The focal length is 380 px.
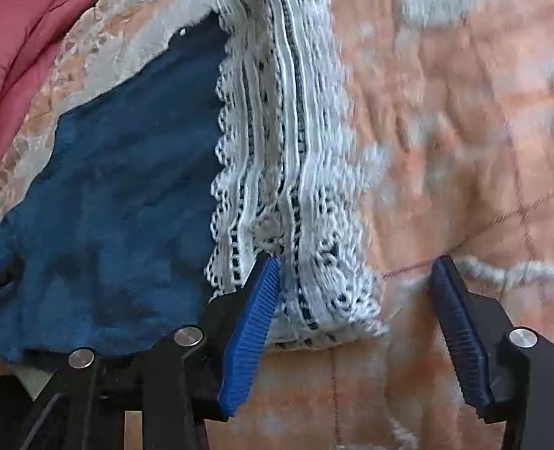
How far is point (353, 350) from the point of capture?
128mm

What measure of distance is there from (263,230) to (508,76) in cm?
11.4

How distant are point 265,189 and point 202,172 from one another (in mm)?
48

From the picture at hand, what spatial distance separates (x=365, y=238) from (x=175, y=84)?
168mm

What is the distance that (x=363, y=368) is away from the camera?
0.410ft

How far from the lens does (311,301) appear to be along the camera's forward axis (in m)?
0.123

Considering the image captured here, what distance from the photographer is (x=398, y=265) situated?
0.124 metres

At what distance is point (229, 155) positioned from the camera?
0.174 meters

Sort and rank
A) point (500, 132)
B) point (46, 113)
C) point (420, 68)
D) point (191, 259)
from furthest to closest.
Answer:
1. point (46, 113)
2. point (191, 259)
3. point (420, 68)
4. point (500, 132)

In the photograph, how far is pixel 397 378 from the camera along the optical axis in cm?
11.7

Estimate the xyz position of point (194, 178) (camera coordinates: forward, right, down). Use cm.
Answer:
(18.8, -4.3, -2.3)

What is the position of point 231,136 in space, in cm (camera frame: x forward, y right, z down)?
(17.7, -2.2, -4.2)

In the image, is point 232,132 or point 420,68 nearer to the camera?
point 420,68

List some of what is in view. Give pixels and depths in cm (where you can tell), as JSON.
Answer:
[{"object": "pants", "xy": [124, 186], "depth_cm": 22.8}, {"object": "lace hem", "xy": [283, 149]}]

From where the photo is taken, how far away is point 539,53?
11.0cm

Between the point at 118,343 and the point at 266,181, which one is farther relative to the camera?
the point at 118,343

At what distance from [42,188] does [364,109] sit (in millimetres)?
305

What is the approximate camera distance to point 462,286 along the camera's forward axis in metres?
0.093
